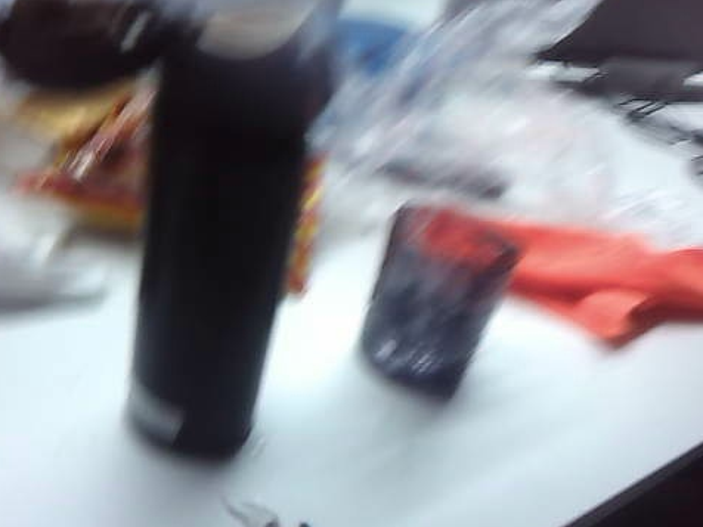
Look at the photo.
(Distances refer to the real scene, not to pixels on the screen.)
[INFO] the spot at 241,474 distance from the spot at 492,158: 0.453 m.
[INFO] the spot at 492,158 depth value: 0.675 m.
[INFO] measured distance the spot at 303,453 to the spot at 486,169: 0.418 m.
[INFO] the spot at 547,313 depth value: 0.529 m.
[INFO] closer: the spot at 539,256 or the spot at 241,474: The spot at 241,474.
[INFO] which nearer the spot at 303,453 vs the spot at 486,169: The spot at 303,453.
[INFO] the spot at 65,247 range from camera: 0.441 m.
[INFO] the spot at 539,256 ↔ the spot at 65,247 distance: 0.377 m.
